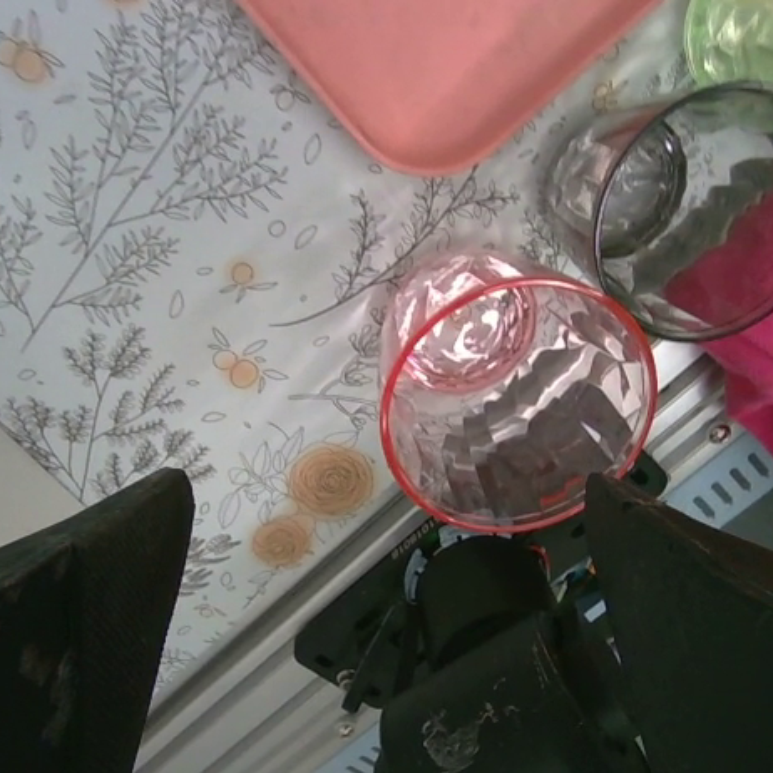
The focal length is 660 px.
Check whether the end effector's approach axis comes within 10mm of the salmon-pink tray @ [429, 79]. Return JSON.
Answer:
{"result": false}
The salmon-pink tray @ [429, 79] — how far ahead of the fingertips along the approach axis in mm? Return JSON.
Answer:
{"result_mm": 154}
